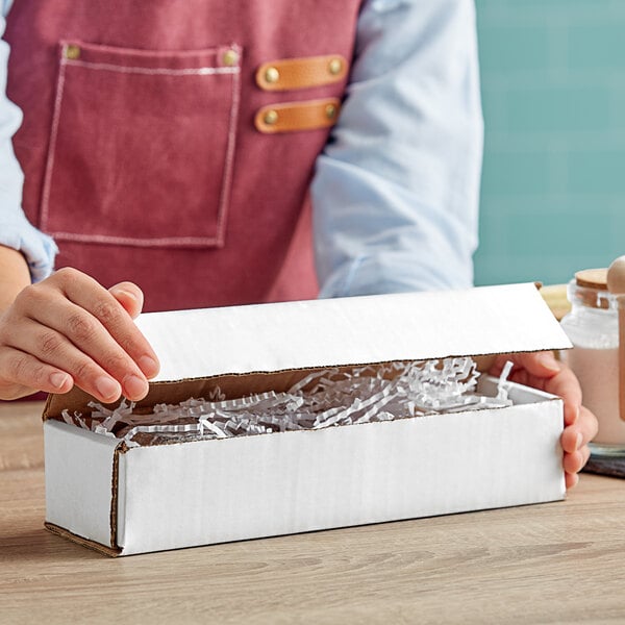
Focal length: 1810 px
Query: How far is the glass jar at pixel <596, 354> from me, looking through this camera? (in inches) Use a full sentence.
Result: The z-distance from the camera to the glass jar at pixel <596, 354> is 42.6 inches.
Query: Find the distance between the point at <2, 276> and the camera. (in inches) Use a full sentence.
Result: Along the camera's viewing axis, the point at <2, 276> is 45.3 inches out.
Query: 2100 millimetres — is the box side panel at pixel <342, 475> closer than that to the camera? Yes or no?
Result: Yes
